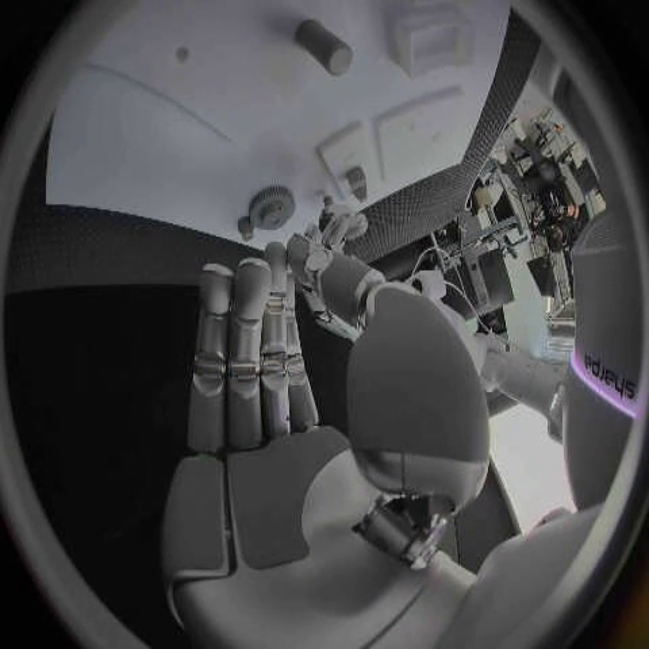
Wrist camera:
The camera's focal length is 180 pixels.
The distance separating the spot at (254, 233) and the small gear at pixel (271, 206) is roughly 2.7 inches.
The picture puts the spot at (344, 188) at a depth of 9.1 inches.
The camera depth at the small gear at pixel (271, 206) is 7.7 inches.
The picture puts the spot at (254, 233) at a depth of 10.0 inches.
